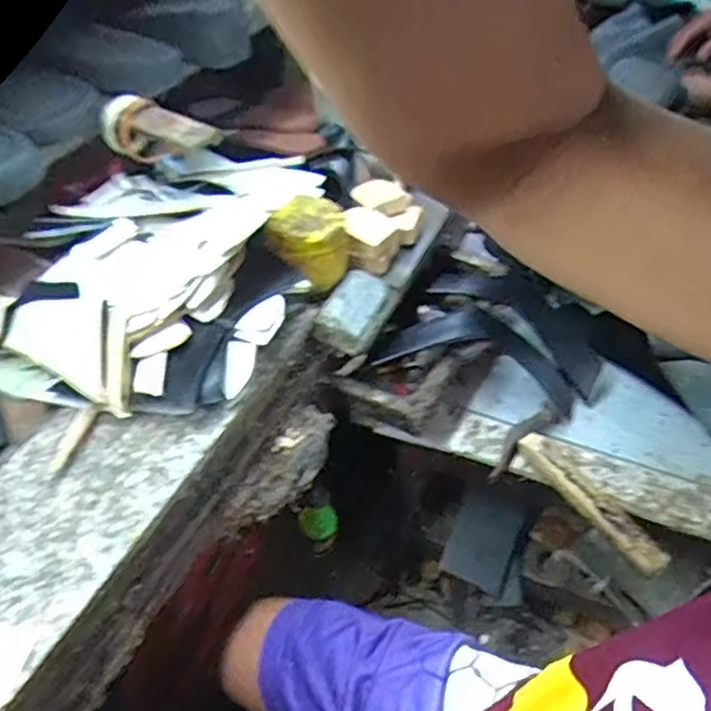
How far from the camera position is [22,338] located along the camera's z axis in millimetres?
632

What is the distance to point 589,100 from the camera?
270 mm

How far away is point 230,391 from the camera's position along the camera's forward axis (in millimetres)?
638

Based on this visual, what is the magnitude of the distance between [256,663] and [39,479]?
12.21 inches

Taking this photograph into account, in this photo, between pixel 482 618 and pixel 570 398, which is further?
pixel 482 618

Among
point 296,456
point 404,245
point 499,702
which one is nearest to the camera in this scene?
point 499,702

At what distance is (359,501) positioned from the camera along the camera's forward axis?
1.147 metres

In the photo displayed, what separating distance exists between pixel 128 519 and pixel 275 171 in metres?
0.467

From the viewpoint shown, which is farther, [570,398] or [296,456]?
[570,398]

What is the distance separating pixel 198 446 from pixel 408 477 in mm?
549

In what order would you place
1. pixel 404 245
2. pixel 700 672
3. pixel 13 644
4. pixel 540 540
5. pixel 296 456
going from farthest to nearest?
pixel 540 540
pixel 404 245
pixel 296 456
pixel 13 644
pixel 700 672

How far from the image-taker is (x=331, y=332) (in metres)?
0.731

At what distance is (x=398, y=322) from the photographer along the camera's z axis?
0.866 metres

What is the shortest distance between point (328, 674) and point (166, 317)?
38.8 centimetres

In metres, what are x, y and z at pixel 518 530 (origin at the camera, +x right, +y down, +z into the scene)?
(0.261, 0.280, 1.046)

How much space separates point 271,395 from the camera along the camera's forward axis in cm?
72.0

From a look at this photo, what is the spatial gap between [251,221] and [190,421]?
203 mm

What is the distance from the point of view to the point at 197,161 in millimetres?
907

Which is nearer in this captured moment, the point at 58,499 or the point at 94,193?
the point at 58,499

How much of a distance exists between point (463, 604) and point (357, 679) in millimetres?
571

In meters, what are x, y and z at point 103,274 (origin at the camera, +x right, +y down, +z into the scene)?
(-0.256, -0.082, 0.666)

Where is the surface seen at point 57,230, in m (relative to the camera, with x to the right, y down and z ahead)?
(-0.312, -0.130, 0.684)

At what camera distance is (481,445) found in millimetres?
832
